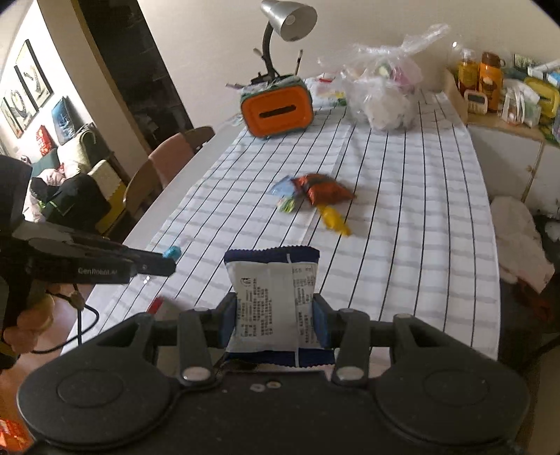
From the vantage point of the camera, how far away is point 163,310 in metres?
0.311

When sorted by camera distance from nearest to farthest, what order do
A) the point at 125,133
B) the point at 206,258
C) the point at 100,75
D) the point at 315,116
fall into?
the point at 206,258 → the point at 315,116 → the point at 100,75 → the point at 125,133

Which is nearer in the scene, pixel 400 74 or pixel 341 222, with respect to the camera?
pixel 341 222

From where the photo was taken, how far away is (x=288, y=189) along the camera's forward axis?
1.690 feet

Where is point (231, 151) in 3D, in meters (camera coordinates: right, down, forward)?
(-0.131, -0.255, 0.728)

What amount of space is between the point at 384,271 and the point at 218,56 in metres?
1.119

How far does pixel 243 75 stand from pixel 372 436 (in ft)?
4.035

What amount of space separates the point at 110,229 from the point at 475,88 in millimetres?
2284

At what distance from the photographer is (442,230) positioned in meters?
0.375

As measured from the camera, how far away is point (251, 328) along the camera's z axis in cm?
13.1

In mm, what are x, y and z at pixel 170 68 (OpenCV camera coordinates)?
(-544, -873, 1057)

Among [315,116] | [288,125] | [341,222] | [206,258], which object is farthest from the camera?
[315,116]

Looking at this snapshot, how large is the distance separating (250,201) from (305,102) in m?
0.319

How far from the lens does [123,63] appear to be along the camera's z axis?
2.165 metres

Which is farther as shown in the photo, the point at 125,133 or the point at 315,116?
the point at 125,133

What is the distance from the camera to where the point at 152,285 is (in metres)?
0.469

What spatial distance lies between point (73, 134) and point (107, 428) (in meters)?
2.457

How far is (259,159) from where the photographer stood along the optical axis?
653 mm

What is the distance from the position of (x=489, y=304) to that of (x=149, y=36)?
352.3 cm

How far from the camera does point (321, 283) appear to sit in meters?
0.383

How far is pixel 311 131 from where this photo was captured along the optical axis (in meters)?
0.685

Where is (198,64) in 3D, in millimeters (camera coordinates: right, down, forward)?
(-365, -827, 1001)
